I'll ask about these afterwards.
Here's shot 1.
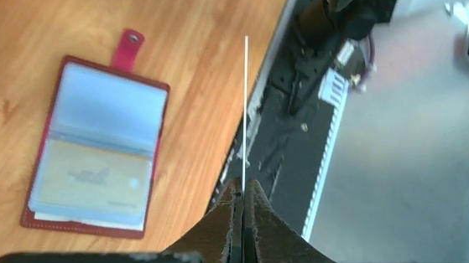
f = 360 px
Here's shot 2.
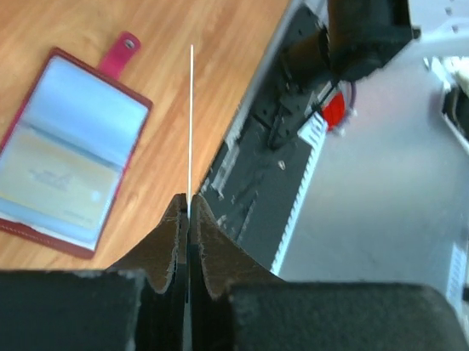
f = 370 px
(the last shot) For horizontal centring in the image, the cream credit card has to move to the right.
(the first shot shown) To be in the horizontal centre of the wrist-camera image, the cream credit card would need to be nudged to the right.
